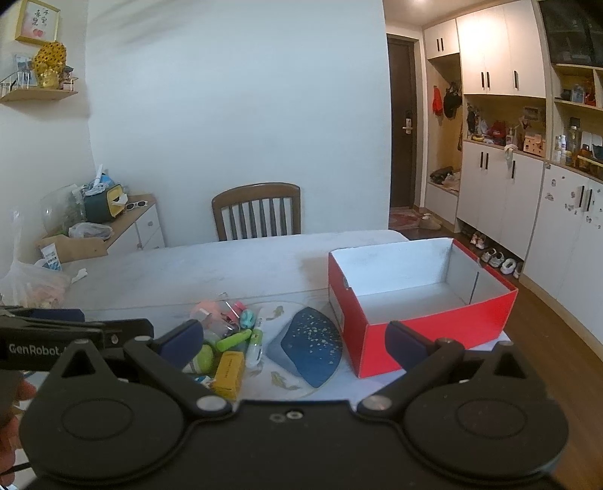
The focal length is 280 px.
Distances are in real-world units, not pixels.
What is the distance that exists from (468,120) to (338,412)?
9.340 feet

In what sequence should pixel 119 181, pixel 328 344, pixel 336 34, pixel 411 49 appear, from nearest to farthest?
pixel 328 344, pixel 336 34, pixel 119 181, pixel 411 49

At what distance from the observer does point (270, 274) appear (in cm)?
64.5

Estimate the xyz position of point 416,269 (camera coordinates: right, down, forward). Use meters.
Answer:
(0.247, 0.023, 0.538)

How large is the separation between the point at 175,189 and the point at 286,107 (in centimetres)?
69.7

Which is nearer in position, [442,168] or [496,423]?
[496,423]

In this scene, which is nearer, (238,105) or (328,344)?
(328,344)

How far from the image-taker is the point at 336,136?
51.68 inches

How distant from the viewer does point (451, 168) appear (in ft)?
8.762

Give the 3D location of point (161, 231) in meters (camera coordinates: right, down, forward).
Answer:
(-0.719, -0.144, 1.372)

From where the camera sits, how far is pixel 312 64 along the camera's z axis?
1.132 metres

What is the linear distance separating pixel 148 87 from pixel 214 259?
105.5 cm

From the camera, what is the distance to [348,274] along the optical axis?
51.9 cm

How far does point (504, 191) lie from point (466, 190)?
510mm

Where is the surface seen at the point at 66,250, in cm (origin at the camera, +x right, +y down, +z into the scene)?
(-82.3, -3.1, 75.6)

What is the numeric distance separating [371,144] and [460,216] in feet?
5.320

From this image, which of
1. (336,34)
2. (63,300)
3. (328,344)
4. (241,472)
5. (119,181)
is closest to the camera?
(241,472)

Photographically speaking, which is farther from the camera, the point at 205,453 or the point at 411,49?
the point at 411,49

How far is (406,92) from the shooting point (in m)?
2.564

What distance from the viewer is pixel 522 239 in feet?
5.318

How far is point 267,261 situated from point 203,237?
0.876m

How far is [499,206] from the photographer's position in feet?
5.982

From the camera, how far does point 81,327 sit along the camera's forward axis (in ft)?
0.356
